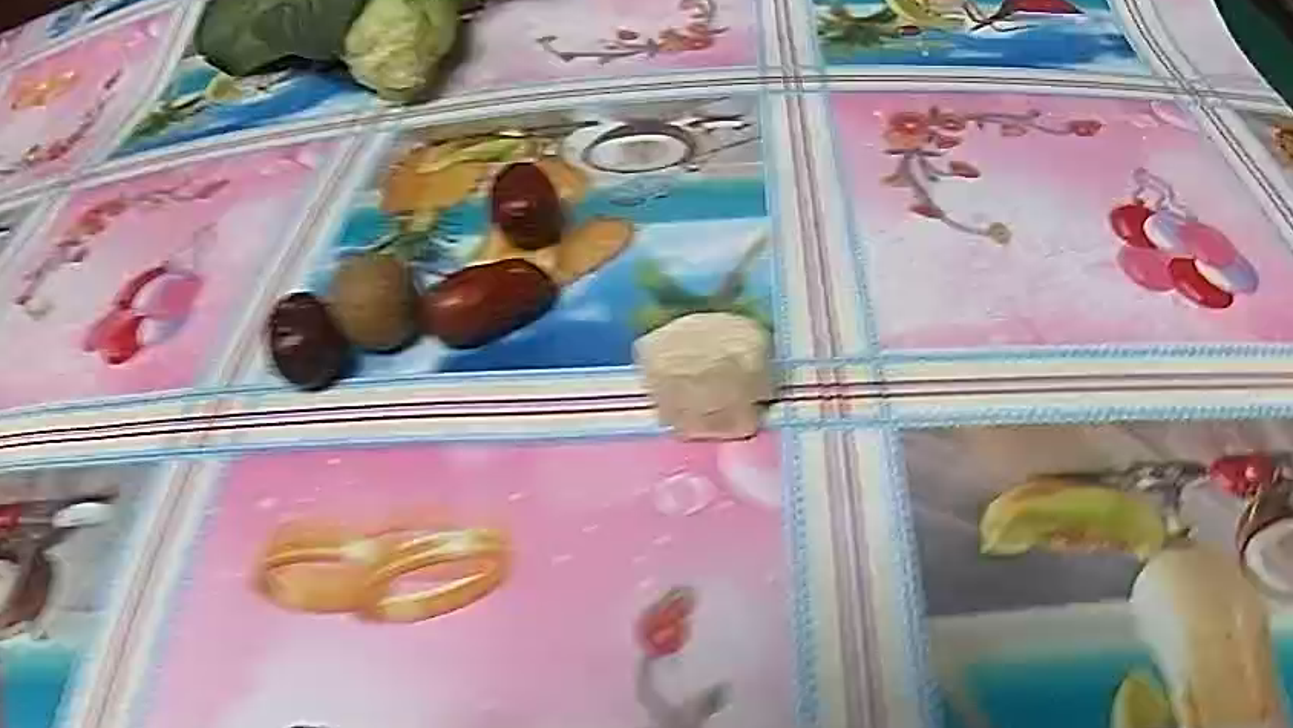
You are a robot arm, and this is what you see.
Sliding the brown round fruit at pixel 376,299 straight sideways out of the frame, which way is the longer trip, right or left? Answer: right
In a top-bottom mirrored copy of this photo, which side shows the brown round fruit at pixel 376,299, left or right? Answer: left
